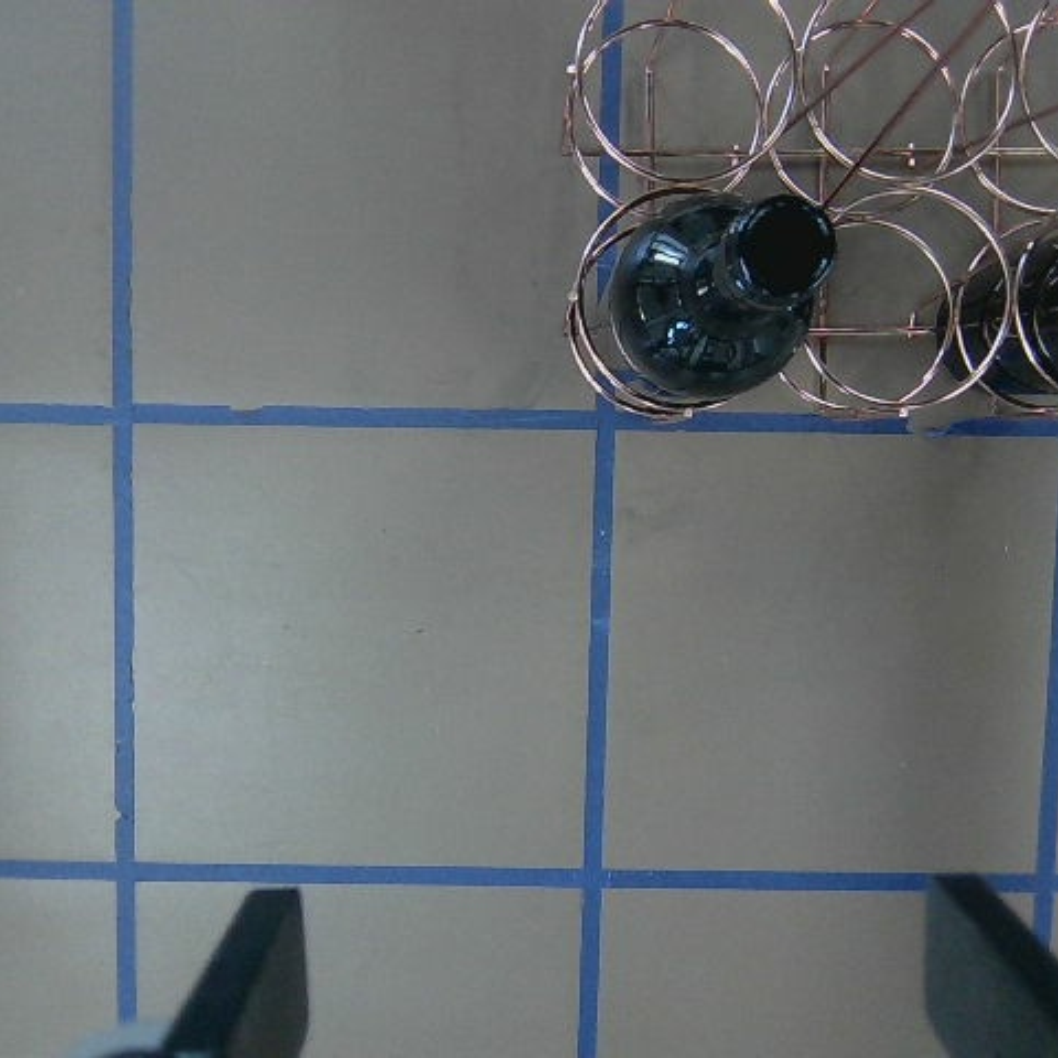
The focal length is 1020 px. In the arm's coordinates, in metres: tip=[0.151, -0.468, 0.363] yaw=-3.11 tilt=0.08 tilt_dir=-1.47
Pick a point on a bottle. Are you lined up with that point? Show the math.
Bottle: at (715, 331)
Spot straight below the gripper: (562, 628)
Error right in the picture: about 0.049 m
Error up in the picture: about 0.121 m
Picture right, in the arm's axes = (cos(yaw), sin(yaw)) = (cos(-3.11), sin(-3.11)) = (-1.000, -0.032)
Picture up, in the arm's axes = (-sin(yaw), cos(yaw)) = (0.032, -1.000)
Move = error right * picture right + error up * picture up = 0.049 * (-1.000, -0.032) + 0.121 * (0.032, -1.000) = (-0.045, -0.123) m
New position = tip + move = (0.151, -0.468) + (-0.045, -0.123) = (0.106, -0.591) m
Distance to move = sqrt((-0.045)^2 + (-0.123)^2) = 0.131 m
Lined up (within 0.02 m)? 0.131 >= 0.02, so no
